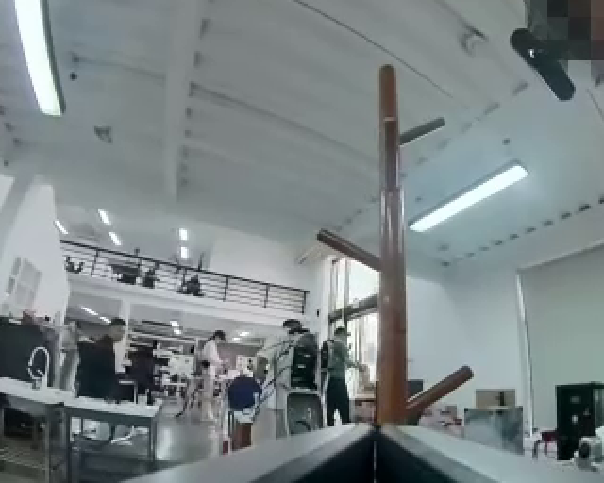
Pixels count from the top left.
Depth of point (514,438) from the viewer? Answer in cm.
I'd estimate 206.9 centimeters.
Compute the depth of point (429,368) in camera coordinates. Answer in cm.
Close to 385.5 centimeters.
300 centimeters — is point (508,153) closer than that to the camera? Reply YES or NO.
YES
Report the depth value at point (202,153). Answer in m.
Around 2.557 meters.
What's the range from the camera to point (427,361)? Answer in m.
Somewhere near 3.934 meters.
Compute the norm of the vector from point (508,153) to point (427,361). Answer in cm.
Around 336.3 centimeters, point to point.
